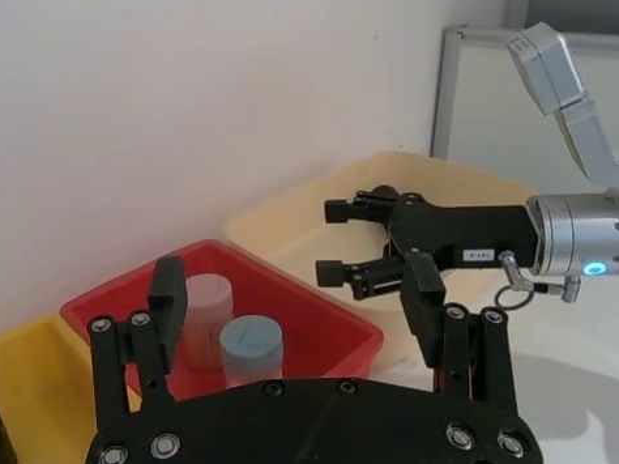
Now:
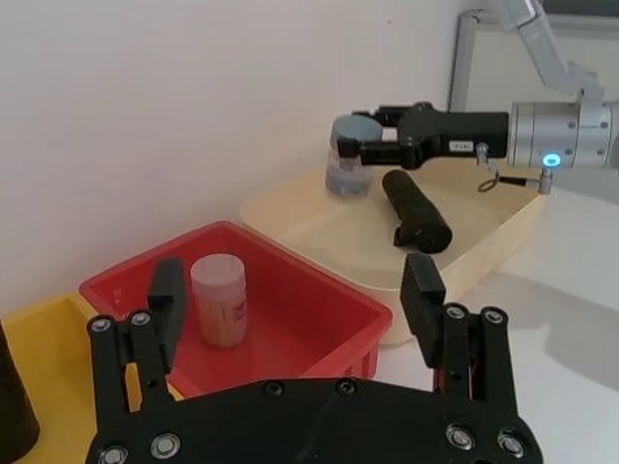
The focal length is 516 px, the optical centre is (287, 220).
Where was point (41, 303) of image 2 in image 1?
[20, 328]
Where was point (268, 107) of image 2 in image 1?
[254, 124]
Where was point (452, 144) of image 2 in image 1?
moved
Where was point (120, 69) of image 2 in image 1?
[104, 86]
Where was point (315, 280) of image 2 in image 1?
[304, 300]
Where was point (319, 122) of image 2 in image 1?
[304, 141]
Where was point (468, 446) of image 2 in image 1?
on the gripper
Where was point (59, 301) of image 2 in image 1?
[39, 324]
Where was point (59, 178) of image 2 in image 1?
[40, 198]
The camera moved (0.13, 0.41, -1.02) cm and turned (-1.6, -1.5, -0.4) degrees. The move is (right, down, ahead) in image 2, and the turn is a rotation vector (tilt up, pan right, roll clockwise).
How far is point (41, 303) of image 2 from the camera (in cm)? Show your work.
Same point in image 1: (20, 328)
Lens distortion: small
Corrected for the turn = (20, 328) rotated by (1.6, 1.5, 0.4) degrees = (38, 310)
Disparity in y = 310 − 303 = 7 px, too small to triangulate
Depth by eye ≈ 49.0 cm
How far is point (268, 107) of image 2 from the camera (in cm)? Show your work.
Same point in image 1: (254, 124)
Lens distortion: small
Corrected for the turn = (254, 124) rotated by (1.6, 1.5, 0.4) degrees = (268, 109)
Disparity in y = 109 − 107 = 2 px, too small to triangulate
Depth by eye ≈ 67.5 cm
